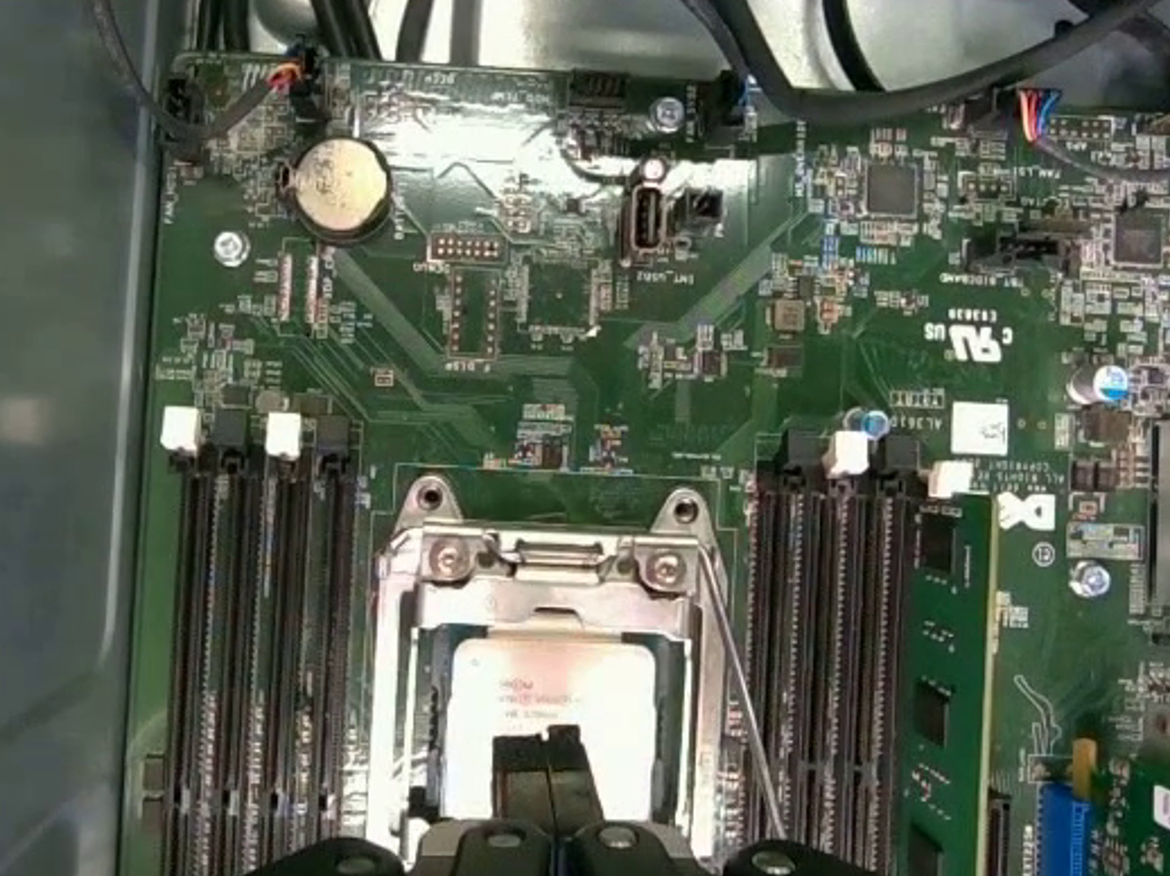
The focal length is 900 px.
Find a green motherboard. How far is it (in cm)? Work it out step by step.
Position in the image: (909, 348)
Edge pixels: (146, 490), (1153, 510)
Size in the image = √((1153 − 146)² + (510 − 490)²) = 1007 px
Real size ≈ 22.4 cm
Distance = focal length × real size ÷ size in the image = 900 × 22.4 ÷ 1007 = 20.0 cm
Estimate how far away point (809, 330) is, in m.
0.200
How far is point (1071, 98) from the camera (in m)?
0.214
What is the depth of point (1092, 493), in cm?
20.0
